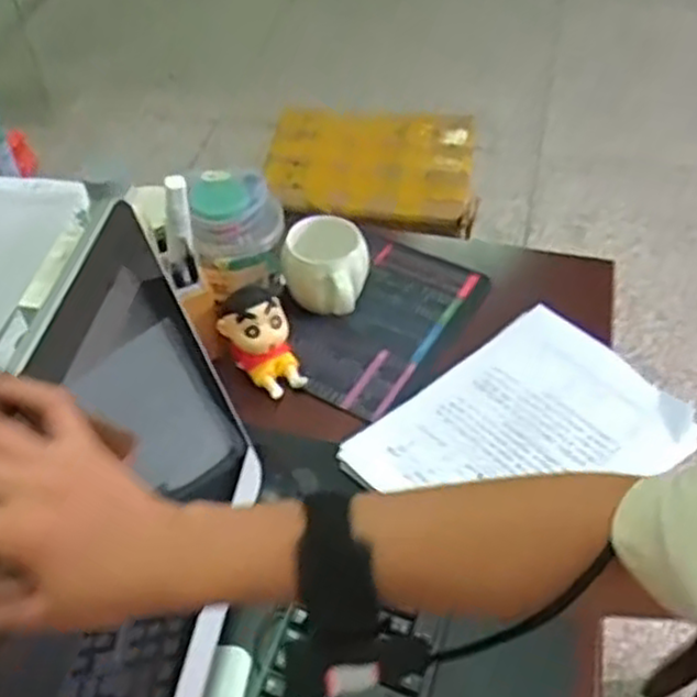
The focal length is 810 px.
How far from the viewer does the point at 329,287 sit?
0.90 metres

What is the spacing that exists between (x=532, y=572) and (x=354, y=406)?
0.48 m

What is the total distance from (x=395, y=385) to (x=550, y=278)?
259mm

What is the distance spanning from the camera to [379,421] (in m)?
0.82

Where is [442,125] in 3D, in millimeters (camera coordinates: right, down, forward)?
(167, -400, 1479)

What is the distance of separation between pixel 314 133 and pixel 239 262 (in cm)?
55.9

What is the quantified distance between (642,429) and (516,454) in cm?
13.0

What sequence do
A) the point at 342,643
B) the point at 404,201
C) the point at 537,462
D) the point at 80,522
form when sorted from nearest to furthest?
the point at 80,522 < the point at 342,643 < the point at 537,462 < the point at 404,201

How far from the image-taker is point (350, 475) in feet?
2.57

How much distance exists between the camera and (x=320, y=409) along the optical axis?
0.85 m

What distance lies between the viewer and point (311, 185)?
1.39 m

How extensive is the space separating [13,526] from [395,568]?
6.73 inches

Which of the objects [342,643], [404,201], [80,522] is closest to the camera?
[80,522]

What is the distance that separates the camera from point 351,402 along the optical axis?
84.5 cm

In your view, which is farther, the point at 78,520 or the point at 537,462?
the point at 537,462

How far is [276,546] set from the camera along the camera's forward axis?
0.38 metres

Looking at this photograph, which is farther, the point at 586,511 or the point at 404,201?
the point at 404,201

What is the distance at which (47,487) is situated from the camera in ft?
1.16

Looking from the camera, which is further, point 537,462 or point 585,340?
point 585,340

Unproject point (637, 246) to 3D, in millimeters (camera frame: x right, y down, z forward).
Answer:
(736, -260, 2132)

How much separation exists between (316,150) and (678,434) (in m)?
0.79

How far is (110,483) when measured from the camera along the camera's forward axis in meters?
0.38

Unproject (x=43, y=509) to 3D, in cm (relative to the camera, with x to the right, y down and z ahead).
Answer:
(-13.3, 7.0, 34.8)
